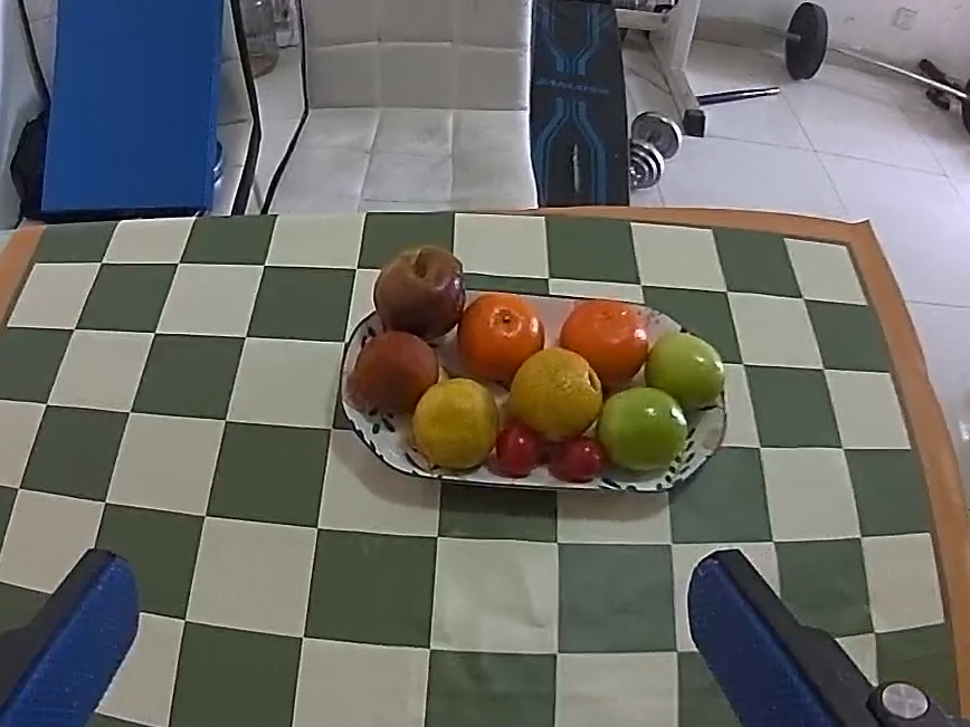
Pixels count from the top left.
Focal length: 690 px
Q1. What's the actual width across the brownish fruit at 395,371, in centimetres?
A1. 5.5 centimetres

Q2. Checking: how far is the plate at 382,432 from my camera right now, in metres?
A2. 0.469 metres

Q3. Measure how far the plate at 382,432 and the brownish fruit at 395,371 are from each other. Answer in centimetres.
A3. 4.6 centimetres

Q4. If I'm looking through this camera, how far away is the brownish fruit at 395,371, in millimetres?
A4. 455 millimetres

